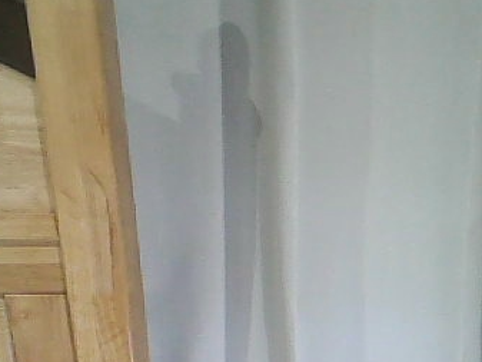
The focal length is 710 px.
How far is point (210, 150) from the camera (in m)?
0.815
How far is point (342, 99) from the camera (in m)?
0.773
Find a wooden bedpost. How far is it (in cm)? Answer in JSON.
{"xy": [70, 17], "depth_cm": 61.6}
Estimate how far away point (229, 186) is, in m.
0.831
